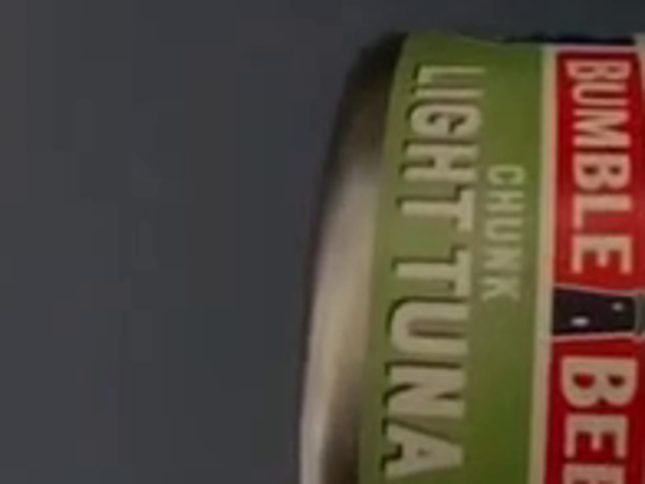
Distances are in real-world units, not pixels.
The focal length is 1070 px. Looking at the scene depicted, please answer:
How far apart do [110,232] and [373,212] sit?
0.089 meters

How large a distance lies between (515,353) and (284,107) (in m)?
0.091

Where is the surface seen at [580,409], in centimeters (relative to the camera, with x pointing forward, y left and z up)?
(7.9, -2.0, -1.3)

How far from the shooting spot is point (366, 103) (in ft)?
0.314

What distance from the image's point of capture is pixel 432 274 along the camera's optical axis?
0.084m

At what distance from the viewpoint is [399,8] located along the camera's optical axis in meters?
0.163

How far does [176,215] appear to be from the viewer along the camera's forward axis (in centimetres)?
16.7

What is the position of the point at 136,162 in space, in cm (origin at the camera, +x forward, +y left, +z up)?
(16.8, 2.8, 1.1)

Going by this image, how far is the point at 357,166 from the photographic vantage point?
0.298ft

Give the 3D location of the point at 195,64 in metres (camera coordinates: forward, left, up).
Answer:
(0.167, 0.019, 0.026)

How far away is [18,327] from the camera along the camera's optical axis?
17.0cm

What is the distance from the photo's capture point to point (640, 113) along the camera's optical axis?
89 mm

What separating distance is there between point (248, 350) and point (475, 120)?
83 millimetres

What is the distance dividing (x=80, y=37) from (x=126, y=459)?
0.065 m

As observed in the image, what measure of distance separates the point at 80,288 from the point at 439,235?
0.315ft

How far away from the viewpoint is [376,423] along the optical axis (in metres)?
0.082

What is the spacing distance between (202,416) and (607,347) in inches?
3.85

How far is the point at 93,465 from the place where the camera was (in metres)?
0.169
